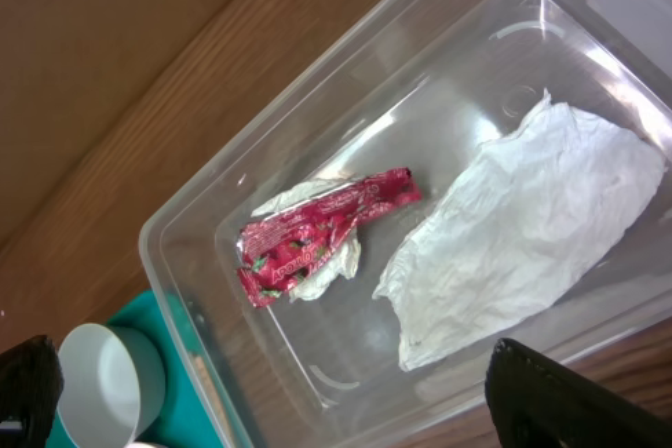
**From this photo, how wide is the white napkin at <548, 195>?
A) 20.6 cm B) 13.6 cm C) 5.9 cm D) 8.9 cm**
D

**Roughly how long would you say the white napkin at <548, 195> is?
A) 94.2 cm B) 31.1 cm C) 54.1 cm D) 17.8 cm**
D

**how far away is the white napkin at <548, 195> from the camera in this shot
A) 26.4 cm B) 12.2 cm**
A

